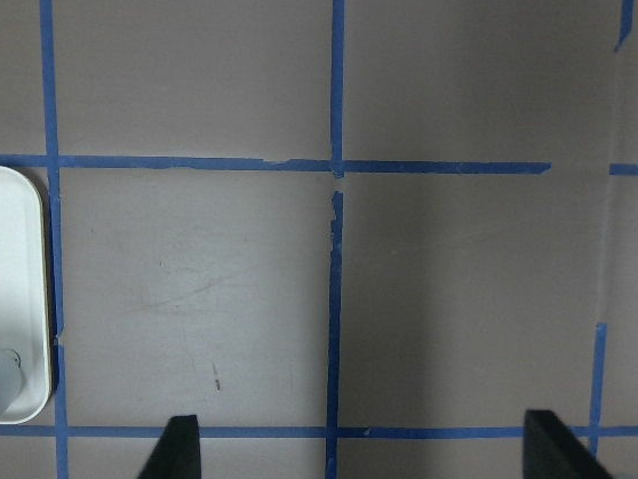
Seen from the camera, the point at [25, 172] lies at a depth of 44.2 centimeters.
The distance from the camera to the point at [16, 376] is 44.7 centimeters.
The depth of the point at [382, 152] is 45.0 centimeters.
